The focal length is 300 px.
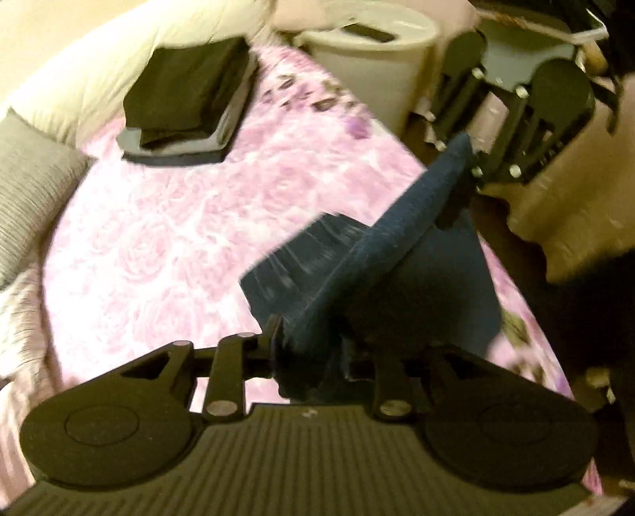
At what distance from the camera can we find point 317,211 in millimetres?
460

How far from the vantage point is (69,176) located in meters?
0.502

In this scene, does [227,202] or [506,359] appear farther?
[227,202]

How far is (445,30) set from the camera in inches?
27.33

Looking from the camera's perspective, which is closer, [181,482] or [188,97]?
[181,482]

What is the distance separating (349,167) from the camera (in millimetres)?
490

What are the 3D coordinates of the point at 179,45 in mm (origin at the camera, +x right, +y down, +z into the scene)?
(-365, -586, 564)

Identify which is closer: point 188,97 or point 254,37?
point 188,97

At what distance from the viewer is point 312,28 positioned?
0.699m

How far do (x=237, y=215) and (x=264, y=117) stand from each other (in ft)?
0.807

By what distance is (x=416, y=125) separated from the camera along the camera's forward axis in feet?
3.803

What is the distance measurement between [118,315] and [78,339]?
12.0 cm

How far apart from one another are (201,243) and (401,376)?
0.443m

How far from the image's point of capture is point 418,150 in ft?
3.686

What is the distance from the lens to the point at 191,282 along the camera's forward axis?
43.7 centimetres

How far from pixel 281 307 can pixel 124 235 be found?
0.363m

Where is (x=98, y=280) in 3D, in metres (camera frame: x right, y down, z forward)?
(-0.418, 0.033, 0.456)

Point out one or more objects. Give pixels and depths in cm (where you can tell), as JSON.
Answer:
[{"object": "grey pillow", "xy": [28, 206]}, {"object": "pink flowered bedspread", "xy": [178, 222], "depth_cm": 48.2}, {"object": "white bin", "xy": [368, 52], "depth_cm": 67.1}]
